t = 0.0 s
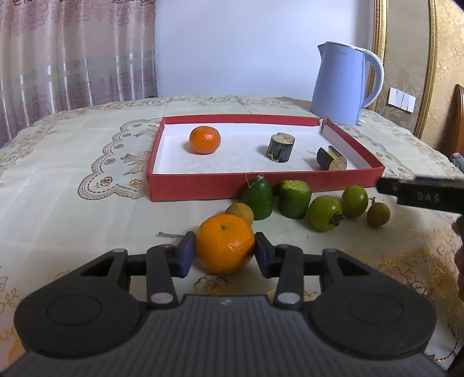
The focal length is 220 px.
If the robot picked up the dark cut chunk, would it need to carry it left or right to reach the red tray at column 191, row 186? Left
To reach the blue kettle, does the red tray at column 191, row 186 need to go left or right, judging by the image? Right
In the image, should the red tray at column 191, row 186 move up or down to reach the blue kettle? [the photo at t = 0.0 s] Up
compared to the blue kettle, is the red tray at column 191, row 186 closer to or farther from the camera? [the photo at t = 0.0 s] Closer
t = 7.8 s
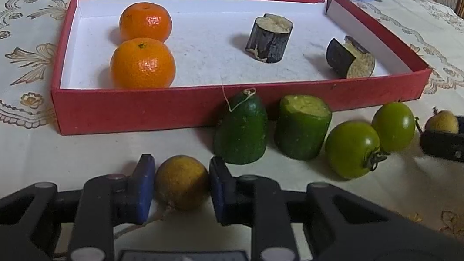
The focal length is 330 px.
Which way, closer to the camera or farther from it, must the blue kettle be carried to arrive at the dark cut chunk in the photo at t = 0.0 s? Closer
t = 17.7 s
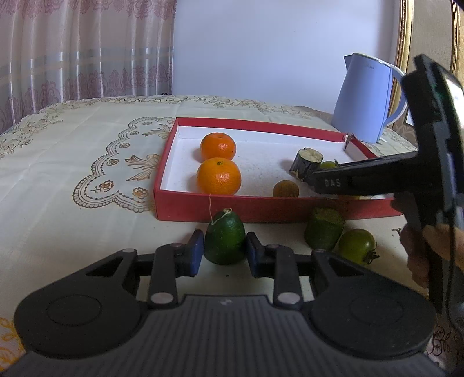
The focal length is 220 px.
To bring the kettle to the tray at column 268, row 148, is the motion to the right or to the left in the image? Left
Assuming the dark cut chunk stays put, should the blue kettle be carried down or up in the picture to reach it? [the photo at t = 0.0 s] Down
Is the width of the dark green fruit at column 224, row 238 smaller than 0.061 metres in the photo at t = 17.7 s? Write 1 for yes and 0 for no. 1
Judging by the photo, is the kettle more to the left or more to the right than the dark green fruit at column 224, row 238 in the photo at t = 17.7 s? Right
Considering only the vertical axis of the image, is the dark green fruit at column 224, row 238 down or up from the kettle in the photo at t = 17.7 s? Down
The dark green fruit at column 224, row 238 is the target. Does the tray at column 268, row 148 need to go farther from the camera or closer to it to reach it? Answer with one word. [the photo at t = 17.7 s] Closer
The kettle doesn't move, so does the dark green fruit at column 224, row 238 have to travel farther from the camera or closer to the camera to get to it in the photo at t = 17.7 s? Farther
